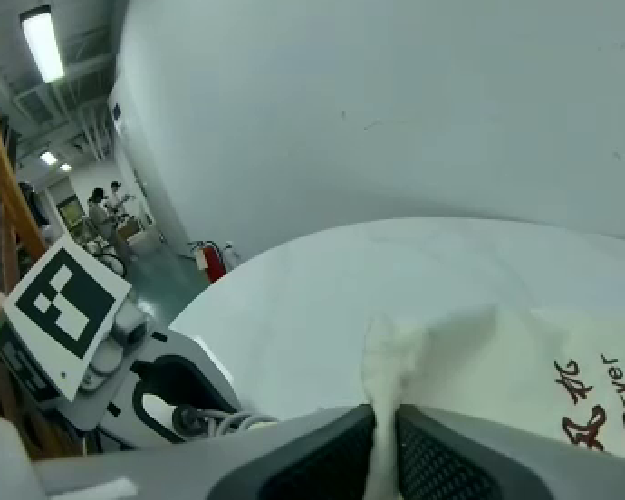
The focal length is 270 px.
(1) Camera-to-spot at pixel (252, 29) range?
(A) 65.7 centimetres
(B) 117.3 centimetres
(C) 209.4 centimetres
Solution: A
(2) How far is the spot at pixel (441, 75) from where the picture was taken?
(A) 70.1 centimetres
(B) 19.2 centimetres
(C) 36.6 centimetres
(D) 10.0 centimetres
Solution: C
(3) Please report the distance between the lens and the spot at pixel (450, 104).
(A) 37.8 centimetres
(B) 74.6 centimetres
Solution: A
(4) Which is the more distant of the spot at pixel (486, 192) and the spot at pixel (314, 200)?
(A) the spot at pixel (486, 192)
(B) the spot at pixel (314, 200)
Solution: B
